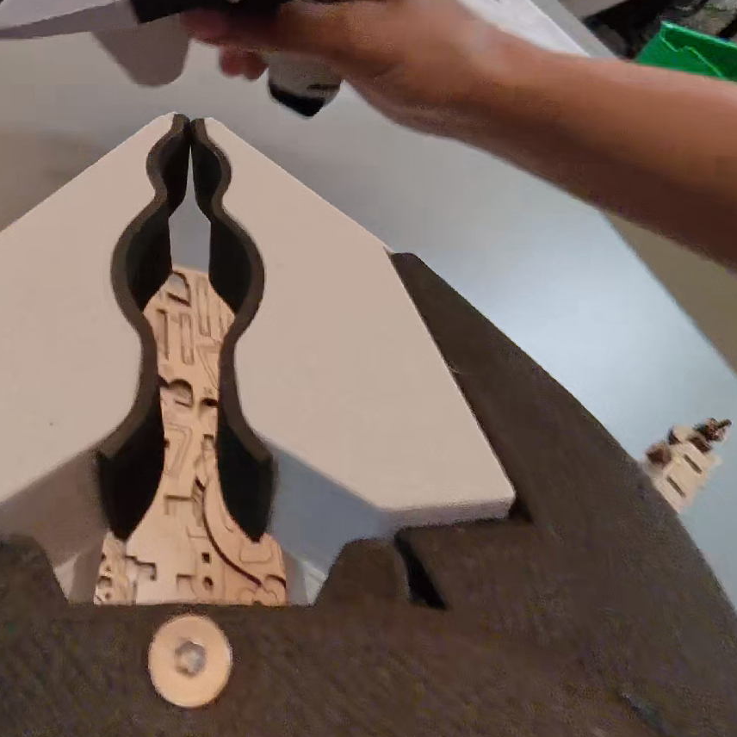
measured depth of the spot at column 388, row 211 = 0.42m.
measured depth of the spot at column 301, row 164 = 0.39m.
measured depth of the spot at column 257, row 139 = 0.38m.
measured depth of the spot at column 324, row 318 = 0.09m.
